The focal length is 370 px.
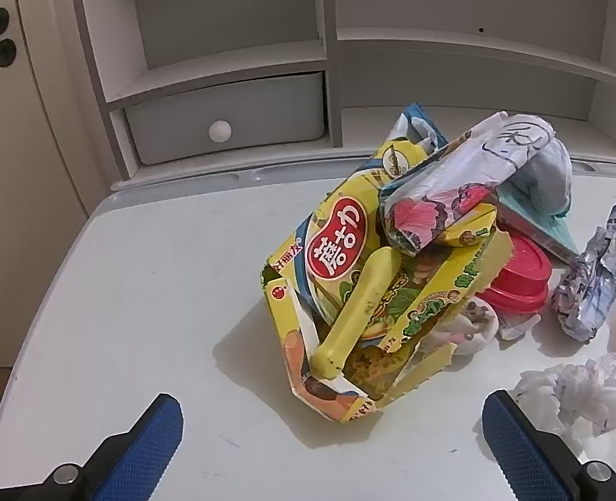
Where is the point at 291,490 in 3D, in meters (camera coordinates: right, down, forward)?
(-0.009, 0.113, 0.149)

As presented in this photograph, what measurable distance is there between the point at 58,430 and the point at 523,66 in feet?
2.342

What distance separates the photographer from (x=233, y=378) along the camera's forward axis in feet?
0.659

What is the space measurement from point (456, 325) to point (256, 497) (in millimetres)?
139

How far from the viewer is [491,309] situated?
0.189 metres

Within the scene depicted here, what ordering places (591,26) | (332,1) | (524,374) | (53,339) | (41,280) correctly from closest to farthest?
1. (524,374)
2. (53,339)
3. (332,1)
4. (591,26)
5. (41,280)

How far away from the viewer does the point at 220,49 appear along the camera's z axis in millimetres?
459

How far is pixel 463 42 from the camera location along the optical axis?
0.342 metres

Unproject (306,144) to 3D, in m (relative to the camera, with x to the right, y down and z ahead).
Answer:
(-0.003, -0.123, 0.420)

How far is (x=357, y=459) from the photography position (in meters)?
0.159

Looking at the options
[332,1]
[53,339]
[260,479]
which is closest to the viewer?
[260,479]

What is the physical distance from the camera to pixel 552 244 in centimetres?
23.4

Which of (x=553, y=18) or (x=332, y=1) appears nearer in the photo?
(x=332, y=1)

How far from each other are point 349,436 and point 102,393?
0.155m

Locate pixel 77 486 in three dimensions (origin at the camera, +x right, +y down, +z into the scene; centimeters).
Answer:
(-5.0, 4.7, 5.5)

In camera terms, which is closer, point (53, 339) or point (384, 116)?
point (53, 339)

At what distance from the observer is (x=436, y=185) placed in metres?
0.198

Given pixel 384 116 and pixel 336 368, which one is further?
pixel 384 116

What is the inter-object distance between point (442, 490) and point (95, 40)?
0.484m

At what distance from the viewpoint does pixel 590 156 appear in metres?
0.396

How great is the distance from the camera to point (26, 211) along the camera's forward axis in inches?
23.06

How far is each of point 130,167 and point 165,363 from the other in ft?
0.977

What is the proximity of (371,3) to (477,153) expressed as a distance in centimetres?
35.4
